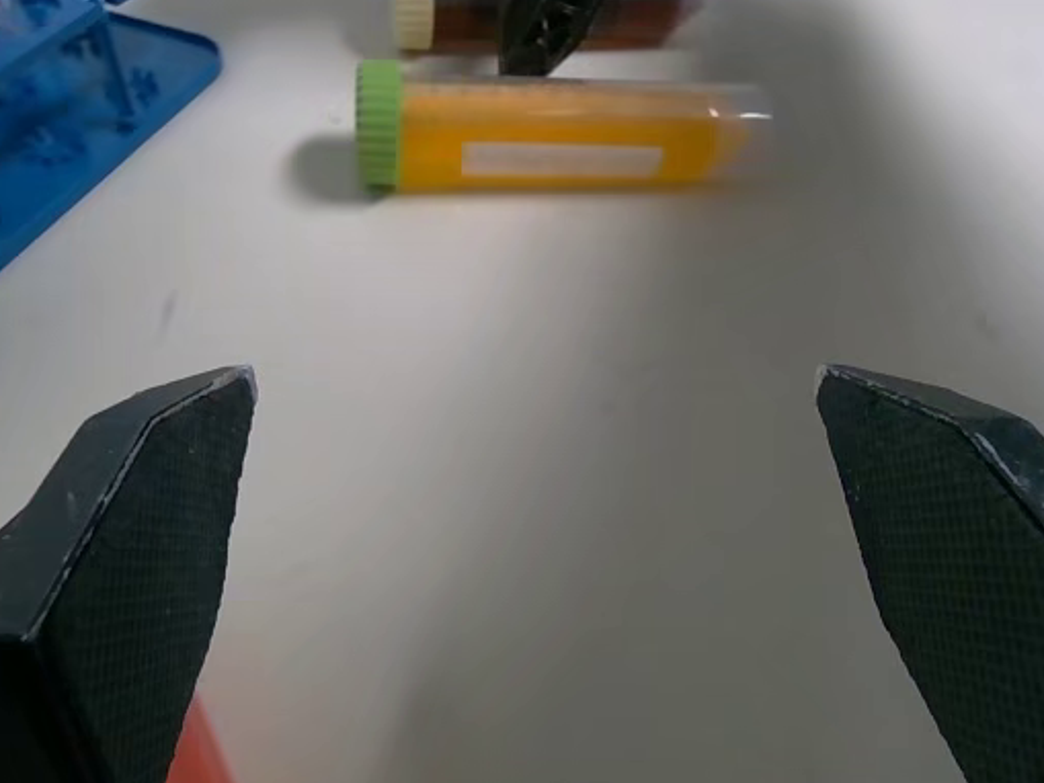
Q: width of the yellow tube at pixel column 431, row 136 in mm? Format: JSON
A: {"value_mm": 31}
Q: Along whichever side is longest, how long is the yellow tube at pixel column 431, row 136 in mm? Format: JSON
A: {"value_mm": 112}
